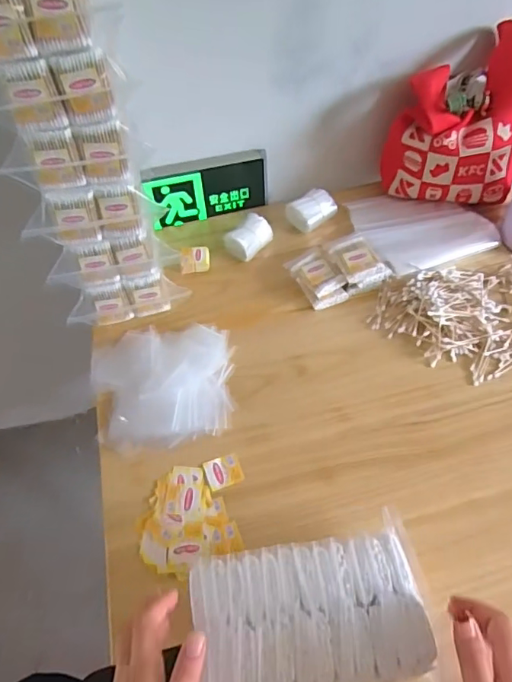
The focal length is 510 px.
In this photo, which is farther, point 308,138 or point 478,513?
point 308,138

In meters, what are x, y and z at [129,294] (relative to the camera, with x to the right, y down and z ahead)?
(-0.186, -0.069, 0.748)

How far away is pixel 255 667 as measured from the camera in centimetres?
42.8

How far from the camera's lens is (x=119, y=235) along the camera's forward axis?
2.229 feet

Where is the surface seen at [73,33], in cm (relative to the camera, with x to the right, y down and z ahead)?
(-18.4, -31.1, 51.0)

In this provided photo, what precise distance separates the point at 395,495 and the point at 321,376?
0.184 meters

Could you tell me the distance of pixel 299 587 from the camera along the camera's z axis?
46.3cm

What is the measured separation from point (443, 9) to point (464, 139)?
1130 mm

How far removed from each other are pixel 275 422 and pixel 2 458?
0.810 meters

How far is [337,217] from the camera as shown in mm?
884

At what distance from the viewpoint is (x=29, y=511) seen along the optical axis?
1145 mm

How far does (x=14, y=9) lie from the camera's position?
1.596ft

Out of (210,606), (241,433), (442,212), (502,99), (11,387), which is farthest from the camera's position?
(11,387)

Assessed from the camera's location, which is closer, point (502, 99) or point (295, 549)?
point (295, 549)

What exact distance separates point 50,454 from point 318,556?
892 mm

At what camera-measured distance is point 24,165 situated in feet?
1.973

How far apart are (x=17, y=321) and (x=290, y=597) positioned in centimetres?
115.1

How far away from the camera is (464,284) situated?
2.407 ft

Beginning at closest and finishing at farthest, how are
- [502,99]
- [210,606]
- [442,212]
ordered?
[210,606] → [502,99] → [442,212]

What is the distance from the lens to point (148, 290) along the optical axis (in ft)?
2.470

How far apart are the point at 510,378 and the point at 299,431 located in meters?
0.287

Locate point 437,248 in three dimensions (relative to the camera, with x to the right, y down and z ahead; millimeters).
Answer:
(289, -147, 805)

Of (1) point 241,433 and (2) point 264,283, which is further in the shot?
(2) point 264,283
